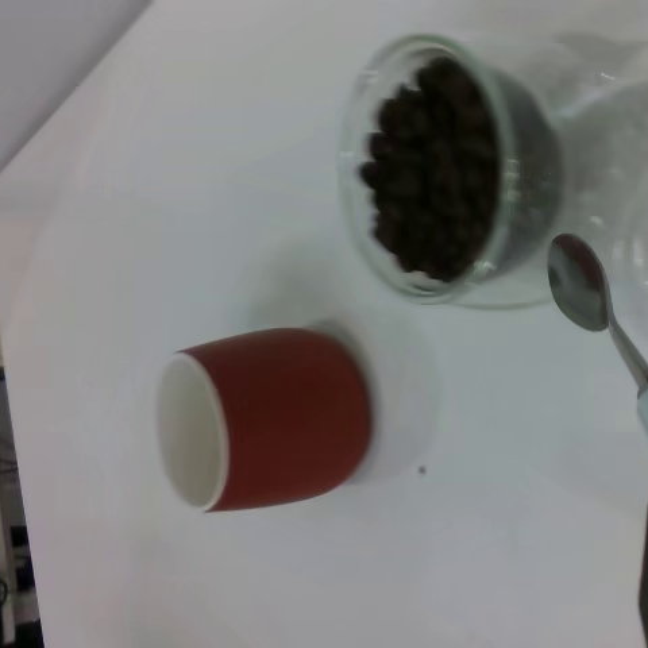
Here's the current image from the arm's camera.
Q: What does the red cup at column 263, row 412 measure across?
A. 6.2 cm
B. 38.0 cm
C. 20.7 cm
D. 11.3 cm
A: D
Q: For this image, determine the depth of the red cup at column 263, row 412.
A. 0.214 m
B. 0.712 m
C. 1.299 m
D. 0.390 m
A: D
